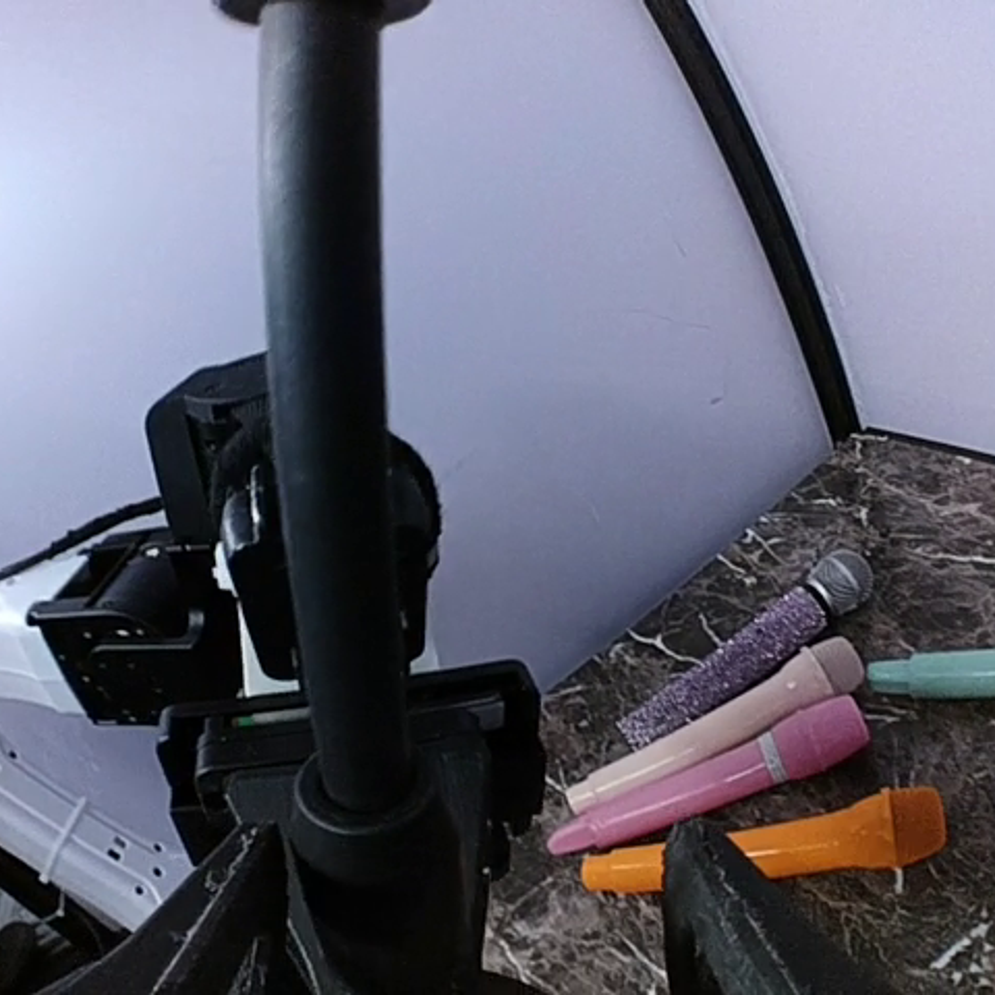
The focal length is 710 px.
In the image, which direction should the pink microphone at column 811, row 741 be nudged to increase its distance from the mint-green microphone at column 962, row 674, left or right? Left
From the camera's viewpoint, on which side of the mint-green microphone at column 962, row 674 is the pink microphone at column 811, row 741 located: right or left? Left
